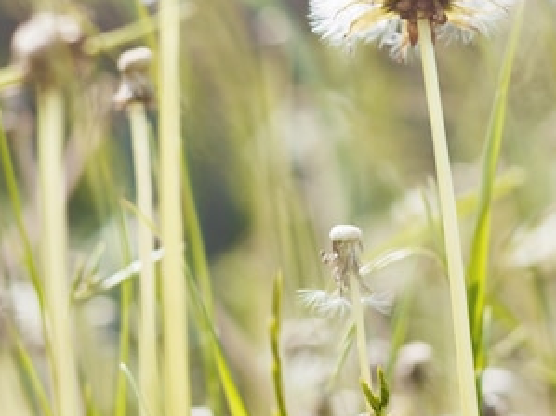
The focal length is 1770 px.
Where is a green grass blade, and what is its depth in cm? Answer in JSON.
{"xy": [484, 201], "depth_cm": 38.8}
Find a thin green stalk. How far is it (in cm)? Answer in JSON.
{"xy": [60, 286], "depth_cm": 39.9}
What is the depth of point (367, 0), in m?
0.35
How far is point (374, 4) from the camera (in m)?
0.35
